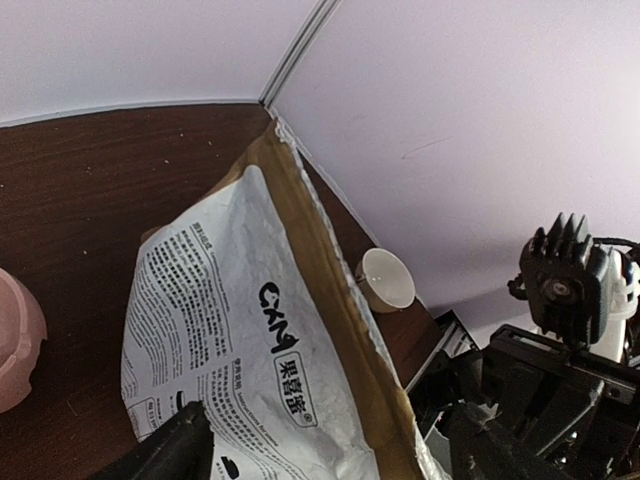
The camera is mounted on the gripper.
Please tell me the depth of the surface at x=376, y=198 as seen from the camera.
roughly 29.6in
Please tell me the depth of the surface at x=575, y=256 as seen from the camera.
roughly 3.6in
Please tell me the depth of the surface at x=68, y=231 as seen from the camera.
roughly 13.9in
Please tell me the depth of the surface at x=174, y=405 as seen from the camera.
roughly 7.5in
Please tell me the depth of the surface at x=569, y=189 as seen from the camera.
roughly 19.8in
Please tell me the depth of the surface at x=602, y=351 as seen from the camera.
roughly 4.8in
